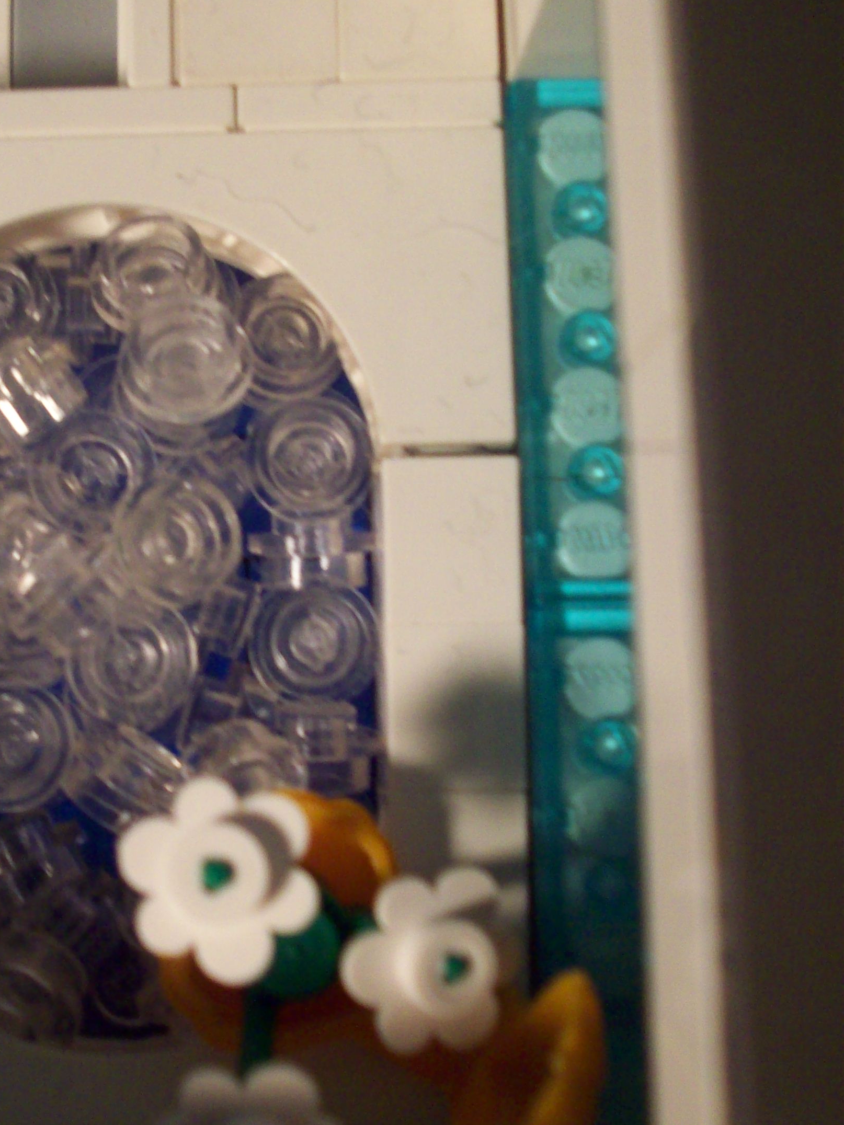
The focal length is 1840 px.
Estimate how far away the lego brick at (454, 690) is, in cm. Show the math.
Edges: (454, 456), (454, 862)
True size ≈ 2.5 cm
Apparent size = 862 − 456 = 406 px
Distance = focal length × true size ÷ apparent size = 1840 × 2.5 ÷ 406 = 11.3 cm
